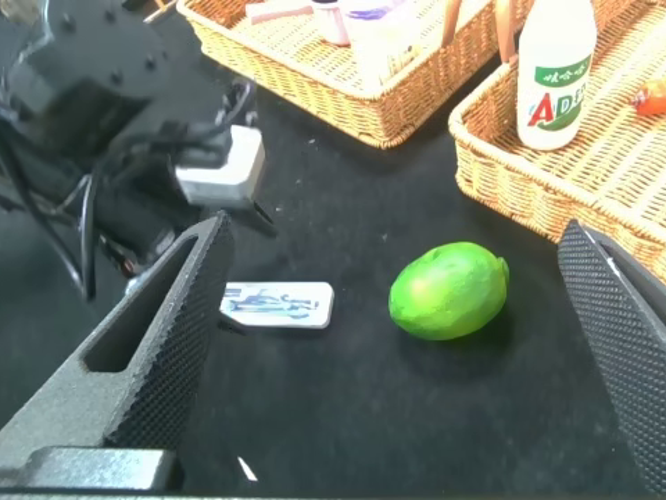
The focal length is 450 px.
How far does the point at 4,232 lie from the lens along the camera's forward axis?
0.566 m

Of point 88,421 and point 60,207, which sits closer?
point 88,421

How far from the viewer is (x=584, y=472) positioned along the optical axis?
0.830 ft

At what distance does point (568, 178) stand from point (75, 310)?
47.4cm

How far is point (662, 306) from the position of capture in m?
0.085

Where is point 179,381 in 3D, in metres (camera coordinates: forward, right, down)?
(0.091, -0.030, 0.026)

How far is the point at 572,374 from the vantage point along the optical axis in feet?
0.931

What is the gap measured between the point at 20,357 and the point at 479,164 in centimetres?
46.0

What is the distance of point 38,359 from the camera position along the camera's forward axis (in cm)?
44.0

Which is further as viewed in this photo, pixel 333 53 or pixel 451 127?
pixel 333 53

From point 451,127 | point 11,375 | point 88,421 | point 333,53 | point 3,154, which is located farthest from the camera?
point 333,53

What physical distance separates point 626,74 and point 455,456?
1.211 ft

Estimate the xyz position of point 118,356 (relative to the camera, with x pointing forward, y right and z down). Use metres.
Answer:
(0.088, -0.040, 0.020)

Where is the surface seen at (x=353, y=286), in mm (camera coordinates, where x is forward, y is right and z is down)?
(376, 17, 31)

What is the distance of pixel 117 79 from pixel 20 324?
0.366m

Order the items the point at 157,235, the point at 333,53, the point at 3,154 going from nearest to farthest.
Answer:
1. the point at 3,154
2. the point at 157,235
3. the point at 333,53

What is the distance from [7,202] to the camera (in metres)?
0.282

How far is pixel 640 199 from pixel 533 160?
8.9cm

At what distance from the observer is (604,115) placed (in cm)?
38.1

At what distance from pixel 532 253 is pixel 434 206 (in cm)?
9.3

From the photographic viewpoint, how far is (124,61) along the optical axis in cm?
22.7

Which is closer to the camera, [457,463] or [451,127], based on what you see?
[457,463]

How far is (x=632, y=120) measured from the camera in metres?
0.370
